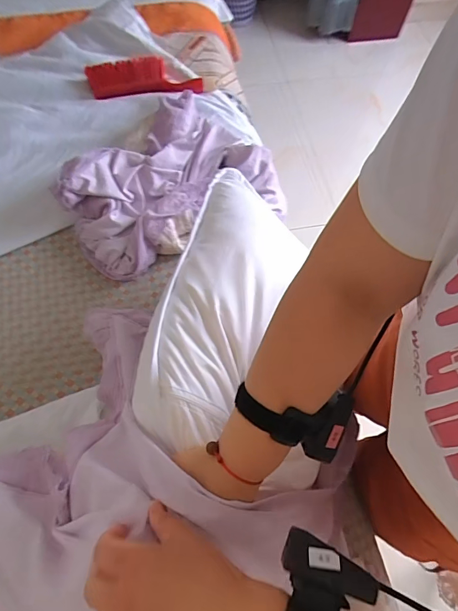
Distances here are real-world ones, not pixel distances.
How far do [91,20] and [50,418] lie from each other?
85.0cm

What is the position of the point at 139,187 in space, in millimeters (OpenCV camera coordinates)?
(-173, -227, 773)

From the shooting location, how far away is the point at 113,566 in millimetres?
327

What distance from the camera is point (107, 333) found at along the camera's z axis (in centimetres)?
59.9

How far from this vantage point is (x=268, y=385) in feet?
1.133

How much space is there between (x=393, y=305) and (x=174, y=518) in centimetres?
27.1

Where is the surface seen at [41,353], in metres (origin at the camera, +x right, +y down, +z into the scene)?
(-0.329, 0.084, 0.702)

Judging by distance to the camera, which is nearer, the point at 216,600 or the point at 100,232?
the point at 216,600

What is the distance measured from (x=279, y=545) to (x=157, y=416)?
0.603 feet

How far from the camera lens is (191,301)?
0.516 meters

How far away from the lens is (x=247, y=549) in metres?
0.385

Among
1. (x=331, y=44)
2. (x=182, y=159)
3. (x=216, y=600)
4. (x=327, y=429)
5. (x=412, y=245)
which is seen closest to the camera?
(x=412, y=245)

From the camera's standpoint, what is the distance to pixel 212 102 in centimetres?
89.5

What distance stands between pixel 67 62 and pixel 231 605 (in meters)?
1.004

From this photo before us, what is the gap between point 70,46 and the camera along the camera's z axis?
85.9 cm

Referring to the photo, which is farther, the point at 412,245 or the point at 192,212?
the point at 192,212

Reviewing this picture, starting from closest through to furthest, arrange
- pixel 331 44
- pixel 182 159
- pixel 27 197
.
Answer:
pixel 27 197 → pixel 182 159 → pixel 331 44

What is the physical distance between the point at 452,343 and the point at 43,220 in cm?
74.1

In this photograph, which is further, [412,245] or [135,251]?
[135,251]

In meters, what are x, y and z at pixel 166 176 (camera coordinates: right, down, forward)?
(-0.125, -0.257, 0.794)

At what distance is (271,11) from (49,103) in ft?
5.624

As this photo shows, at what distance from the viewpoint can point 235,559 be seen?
1.235ft

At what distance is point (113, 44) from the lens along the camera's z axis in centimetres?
90.2
